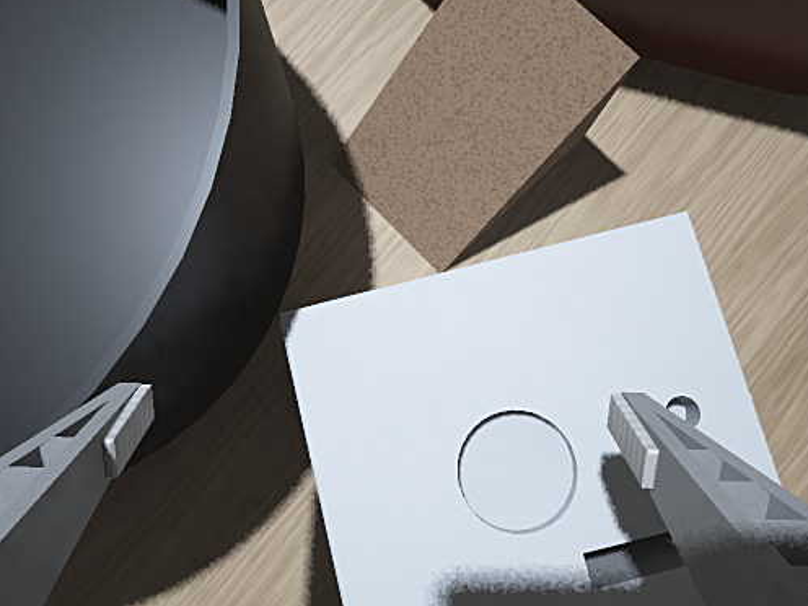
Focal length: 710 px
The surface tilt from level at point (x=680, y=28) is 90 degrees.
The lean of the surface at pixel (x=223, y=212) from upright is 0 degrees.
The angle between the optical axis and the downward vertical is 7 degrees.
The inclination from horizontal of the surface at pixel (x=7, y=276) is 0 degrees.
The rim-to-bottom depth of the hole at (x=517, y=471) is 0.004 m.
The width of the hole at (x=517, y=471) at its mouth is 0.025 m.
